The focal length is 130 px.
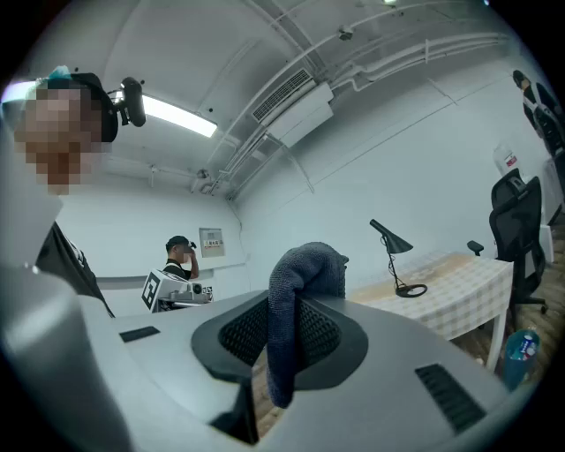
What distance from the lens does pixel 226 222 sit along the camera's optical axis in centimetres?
280.6

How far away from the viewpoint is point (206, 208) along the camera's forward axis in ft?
8.393

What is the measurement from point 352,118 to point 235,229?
3002 millimetres

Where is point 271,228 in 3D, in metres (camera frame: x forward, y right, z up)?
(2.394, -0.172, -0.060)

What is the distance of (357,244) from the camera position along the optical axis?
1.485 m

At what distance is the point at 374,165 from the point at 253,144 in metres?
1.861

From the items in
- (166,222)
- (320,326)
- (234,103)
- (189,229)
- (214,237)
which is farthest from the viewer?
(214,237)

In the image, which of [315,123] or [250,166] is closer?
[315,123]

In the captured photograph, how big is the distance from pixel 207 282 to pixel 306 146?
2876mm

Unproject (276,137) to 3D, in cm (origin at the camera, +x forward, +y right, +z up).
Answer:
(176.1, -6.2, 128.8)

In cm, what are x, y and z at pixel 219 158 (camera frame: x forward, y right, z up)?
(225.4, -116.5, 125.8)

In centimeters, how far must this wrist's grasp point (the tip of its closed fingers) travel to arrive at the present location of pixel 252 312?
3.3

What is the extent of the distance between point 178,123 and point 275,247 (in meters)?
2.241

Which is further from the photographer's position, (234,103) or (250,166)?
(250,166)

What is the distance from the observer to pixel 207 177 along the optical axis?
7.812ft

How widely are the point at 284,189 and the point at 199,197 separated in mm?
1805

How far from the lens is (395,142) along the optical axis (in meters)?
1.205

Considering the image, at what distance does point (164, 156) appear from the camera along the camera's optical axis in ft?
5.653

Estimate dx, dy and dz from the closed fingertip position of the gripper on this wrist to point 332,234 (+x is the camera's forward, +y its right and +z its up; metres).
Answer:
(1.600, 0.688, -0.074)

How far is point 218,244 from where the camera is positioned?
2472 mm

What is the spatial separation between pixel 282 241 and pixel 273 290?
213.2 centimetres

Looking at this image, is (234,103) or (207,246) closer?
(234,103)

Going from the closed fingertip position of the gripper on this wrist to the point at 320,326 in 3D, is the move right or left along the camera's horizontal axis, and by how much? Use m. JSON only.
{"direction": "right", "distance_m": 0.031}

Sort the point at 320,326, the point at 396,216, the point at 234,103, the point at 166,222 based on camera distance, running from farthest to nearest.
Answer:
the point at 166,222, the point at 234,103, the point at 396,216, the point at 320,326

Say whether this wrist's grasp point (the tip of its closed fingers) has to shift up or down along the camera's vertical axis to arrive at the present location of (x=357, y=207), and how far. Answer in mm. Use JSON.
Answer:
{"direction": "up", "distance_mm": 274}

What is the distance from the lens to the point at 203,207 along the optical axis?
99.57 inches

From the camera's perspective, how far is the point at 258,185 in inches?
106.17
